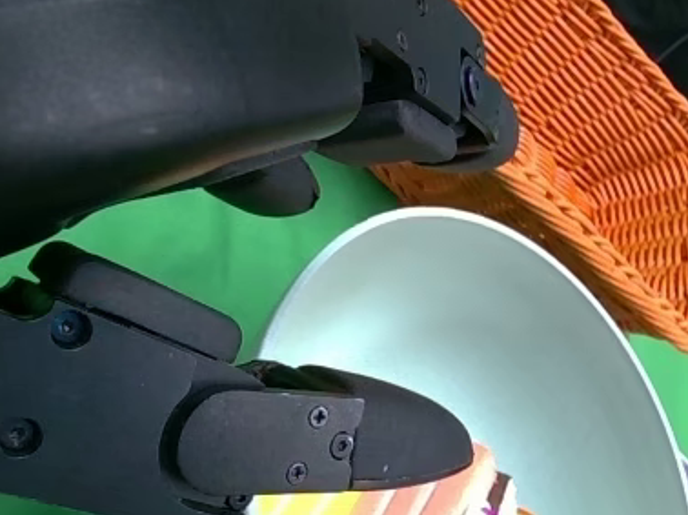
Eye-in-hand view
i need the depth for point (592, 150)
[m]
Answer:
approximately 0.470 m
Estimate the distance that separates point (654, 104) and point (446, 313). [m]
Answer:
approximately 0.247 m
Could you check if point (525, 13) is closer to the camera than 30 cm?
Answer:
no
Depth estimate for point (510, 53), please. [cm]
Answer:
approximately 45.4 cm
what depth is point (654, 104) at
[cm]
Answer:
approximately 45.3 cm
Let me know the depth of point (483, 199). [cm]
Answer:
approximately 34.6 cm
